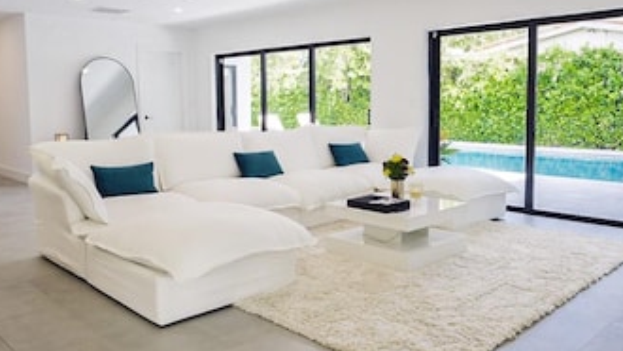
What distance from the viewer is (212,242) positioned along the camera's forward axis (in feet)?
10.4

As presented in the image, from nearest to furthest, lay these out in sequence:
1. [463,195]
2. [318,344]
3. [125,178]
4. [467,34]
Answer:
[318,344] → [125,178] → [463,195] → [467,34]

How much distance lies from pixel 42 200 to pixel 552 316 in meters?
3.61

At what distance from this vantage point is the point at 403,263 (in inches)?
154

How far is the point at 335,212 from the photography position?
442 cm

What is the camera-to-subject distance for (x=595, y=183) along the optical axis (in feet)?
19.8

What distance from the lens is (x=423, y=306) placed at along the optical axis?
3.27m

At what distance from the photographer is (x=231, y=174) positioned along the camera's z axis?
5456 millimetres

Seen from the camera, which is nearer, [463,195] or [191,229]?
[191,229]

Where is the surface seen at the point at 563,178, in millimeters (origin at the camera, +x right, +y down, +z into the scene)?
(2736, 21, 6106)

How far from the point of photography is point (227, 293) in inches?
132

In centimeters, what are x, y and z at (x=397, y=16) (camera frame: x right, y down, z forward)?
(108, -201, 693)

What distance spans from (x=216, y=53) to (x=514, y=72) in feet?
17.6

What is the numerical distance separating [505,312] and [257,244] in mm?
1472

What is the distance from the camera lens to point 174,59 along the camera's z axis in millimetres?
9883

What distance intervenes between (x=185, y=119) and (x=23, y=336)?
7.42 metres

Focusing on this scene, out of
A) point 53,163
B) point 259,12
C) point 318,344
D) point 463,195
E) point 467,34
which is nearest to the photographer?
point 318,344

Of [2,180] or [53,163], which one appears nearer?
[53,163]

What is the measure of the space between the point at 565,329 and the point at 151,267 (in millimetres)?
2289

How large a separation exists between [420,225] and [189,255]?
169cm

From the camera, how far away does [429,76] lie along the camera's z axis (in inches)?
268

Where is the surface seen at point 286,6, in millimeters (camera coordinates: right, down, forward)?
(-363, -2388, 7736)
